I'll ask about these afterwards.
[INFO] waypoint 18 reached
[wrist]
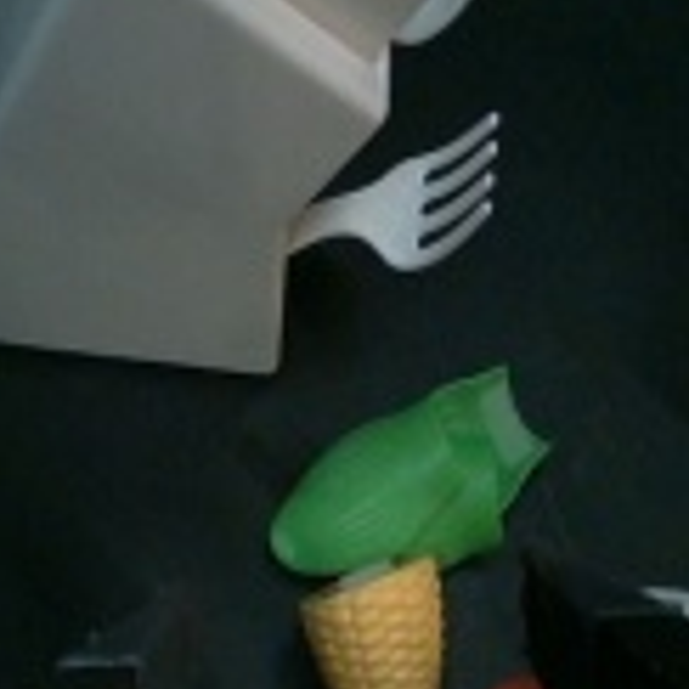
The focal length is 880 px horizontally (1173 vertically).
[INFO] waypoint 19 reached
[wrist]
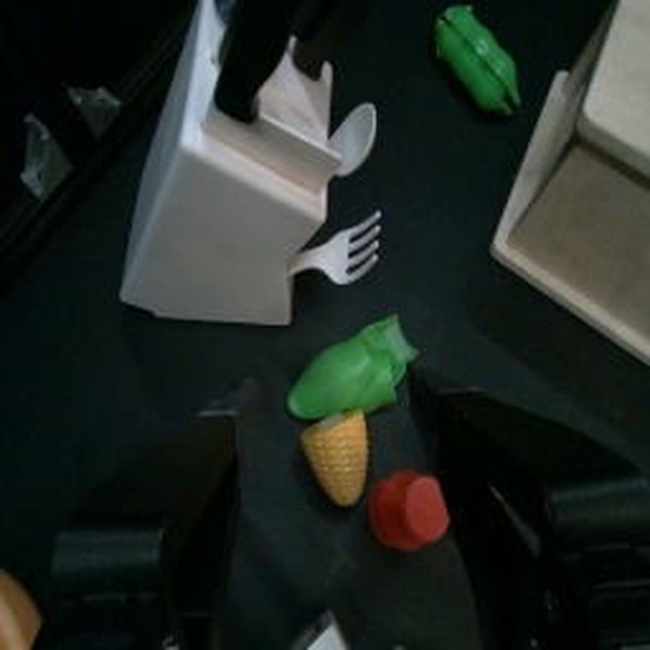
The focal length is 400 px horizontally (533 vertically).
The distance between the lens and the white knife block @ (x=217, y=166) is 14.9 centimetres.
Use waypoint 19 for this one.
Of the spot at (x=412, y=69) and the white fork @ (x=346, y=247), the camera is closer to the white fork @ (x=346, y=247).
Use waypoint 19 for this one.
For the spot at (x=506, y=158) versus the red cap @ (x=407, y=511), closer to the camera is the red cap @ (x=407, y=511).
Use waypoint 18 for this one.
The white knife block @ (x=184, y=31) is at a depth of 17.0 centimetres.
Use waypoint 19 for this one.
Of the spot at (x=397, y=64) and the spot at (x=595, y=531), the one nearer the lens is the spot at (x=595, y=531).
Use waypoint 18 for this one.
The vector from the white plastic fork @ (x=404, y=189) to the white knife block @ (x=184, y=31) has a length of 6.5 centimetres.
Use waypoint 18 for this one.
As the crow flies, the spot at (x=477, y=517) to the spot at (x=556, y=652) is 12.2 centimetres.
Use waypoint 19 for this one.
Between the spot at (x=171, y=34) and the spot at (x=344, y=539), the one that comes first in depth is the spot at (x=344, y=539).
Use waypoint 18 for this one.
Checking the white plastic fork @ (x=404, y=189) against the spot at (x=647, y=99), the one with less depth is the white plastic fork @ (x=404, y=189).
